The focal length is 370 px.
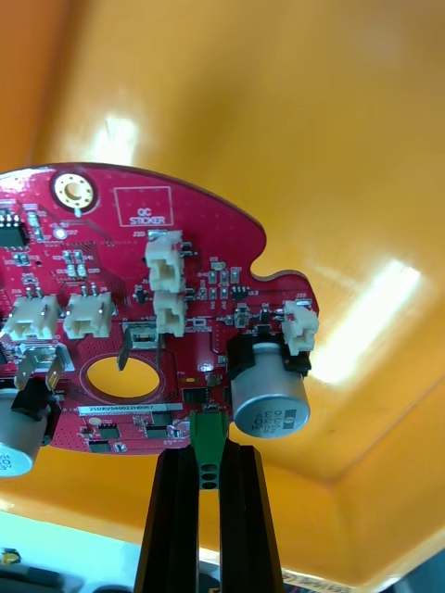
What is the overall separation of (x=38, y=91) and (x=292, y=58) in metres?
0.105

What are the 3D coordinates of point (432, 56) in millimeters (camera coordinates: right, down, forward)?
(90, -95, 147)

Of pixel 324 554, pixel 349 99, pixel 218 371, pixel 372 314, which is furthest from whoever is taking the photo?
pixel 324 554

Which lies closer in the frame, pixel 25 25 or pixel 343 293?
pixel 25 25

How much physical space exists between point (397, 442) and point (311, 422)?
5.8 cm

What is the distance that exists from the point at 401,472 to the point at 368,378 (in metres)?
0.067

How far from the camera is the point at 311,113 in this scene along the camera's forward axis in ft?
0.520

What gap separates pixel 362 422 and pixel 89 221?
0.795ft

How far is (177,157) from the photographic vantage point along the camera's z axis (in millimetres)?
168

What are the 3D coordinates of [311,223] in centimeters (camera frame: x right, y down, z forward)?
(4.9, -3.2, 18.3)

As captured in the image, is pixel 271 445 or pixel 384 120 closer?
pixel 384 120

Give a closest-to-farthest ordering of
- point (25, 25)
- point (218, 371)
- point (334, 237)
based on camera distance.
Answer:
point (218, 371) < point (25, 25) < point (334, 237)

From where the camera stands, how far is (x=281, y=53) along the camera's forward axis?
5.81 inches

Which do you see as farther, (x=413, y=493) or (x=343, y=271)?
(x=413, y=493)

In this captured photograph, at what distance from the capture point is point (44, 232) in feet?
0.261

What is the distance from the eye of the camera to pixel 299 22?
14.3 centimetres

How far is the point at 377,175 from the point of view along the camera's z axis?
0.171 m

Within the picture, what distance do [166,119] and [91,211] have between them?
0.101 m

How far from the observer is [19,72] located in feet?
0.441

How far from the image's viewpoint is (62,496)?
7.71 inches

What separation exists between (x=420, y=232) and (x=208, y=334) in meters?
0.144

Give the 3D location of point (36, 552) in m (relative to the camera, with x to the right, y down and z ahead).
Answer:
(-0.164, 0.246, 0.333)

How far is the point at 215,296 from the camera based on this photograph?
9.1 centimetres
